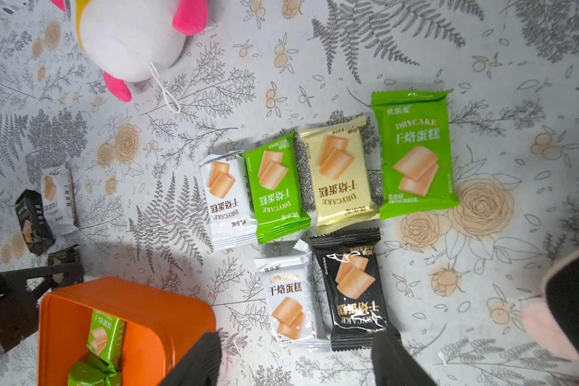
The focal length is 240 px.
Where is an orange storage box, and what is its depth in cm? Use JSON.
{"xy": [169, 320], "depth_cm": 21.2}
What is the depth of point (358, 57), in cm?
19.8
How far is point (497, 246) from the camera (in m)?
0.166
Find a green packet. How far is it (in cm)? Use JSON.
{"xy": [410, 112], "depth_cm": 16.8}
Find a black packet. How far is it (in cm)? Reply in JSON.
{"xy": [360, 316], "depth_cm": 18.2}
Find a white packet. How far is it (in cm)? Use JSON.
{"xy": [231, 214], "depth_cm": 22.5}
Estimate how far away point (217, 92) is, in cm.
24.6
